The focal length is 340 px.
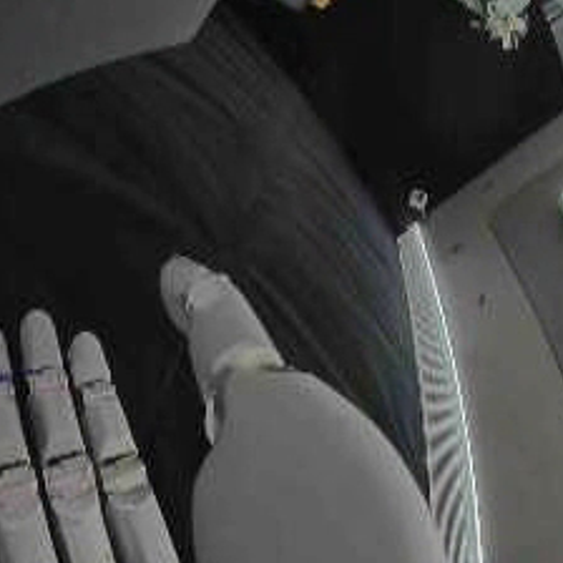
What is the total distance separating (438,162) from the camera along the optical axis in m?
2.83

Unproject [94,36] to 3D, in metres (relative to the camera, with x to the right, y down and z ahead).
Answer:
(-0.212, -0.267, 0.365)

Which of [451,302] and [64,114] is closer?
[64,114]

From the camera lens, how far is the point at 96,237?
648 millimetres

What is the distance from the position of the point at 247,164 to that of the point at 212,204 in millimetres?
389

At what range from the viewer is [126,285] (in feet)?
2.15

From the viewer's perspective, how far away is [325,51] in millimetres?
2540

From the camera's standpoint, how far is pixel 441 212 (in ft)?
9.91

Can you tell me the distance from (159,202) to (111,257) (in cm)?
23.9

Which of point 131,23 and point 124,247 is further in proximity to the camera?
point 124,247

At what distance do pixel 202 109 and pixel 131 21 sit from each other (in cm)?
91.4

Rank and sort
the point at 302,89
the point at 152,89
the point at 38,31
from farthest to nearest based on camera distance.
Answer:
the point at 302,89
the point at 152,89
the point at 38,31

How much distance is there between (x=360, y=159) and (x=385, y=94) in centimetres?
48.8

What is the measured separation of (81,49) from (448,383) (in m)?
2.36

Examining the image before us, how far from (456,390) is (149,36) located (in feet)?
7.45

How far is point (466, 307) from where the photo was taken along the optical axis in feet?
7.78

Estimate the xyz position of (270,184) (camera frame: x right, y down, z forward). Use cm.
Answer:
(-3.9, -32.8, 146.2)

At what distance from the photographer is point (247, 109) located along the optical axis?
5.473ft

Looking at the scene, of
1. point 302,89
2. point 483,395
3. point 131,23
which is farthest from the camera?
point 302,89

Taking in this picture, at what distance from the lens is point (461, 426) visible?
1.93m

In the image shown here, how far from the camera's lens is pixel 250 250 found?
43.28 inches

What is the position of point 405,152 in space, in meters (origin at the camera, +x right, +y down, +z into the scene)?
(1.054, -0.887, 2.837)

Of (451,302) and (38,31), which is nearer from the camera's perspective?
(38,31)
